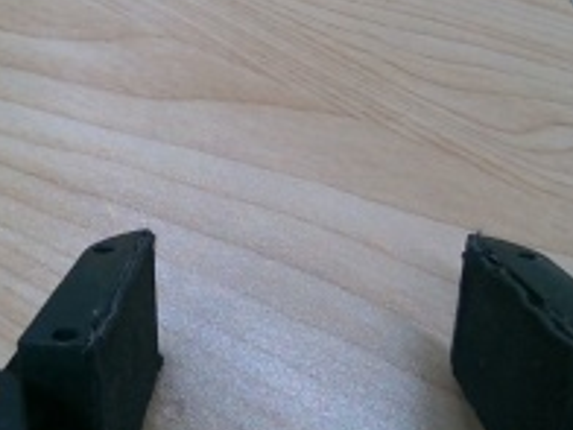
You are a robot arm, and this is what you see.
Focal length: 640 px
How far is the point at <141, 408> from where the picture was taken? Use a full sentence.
Looking through the camera, the point at <141, 408> is about 84 millimetres away.
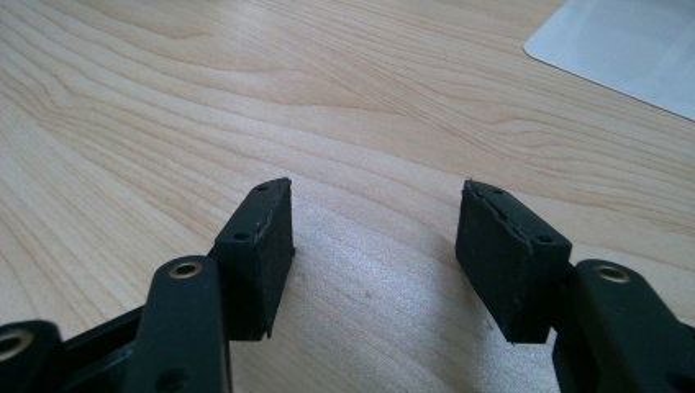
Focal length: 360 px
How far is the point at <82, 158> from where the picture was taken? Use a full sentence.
Looking through the camera, the point at <82, 158> is about 128 millimetres away.
